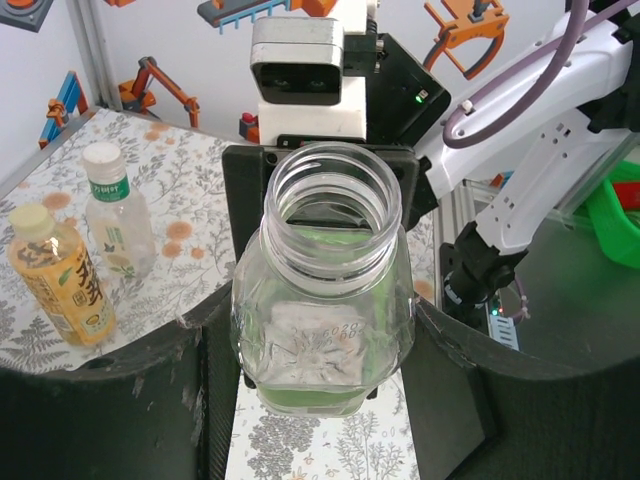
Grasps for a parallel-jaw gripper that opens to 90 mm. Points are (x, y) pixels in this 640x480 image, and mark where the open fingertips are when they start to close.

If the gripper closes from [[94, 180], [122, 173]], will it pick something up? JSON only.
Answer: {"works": false, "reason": "too_narrow"}

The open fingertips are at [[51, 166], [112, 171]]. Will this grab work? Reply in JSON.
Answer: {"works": false, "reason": "finger_hits_object"}

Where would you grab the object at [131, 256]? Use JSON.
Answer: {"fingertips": [[68, 185], [145, 169]]}

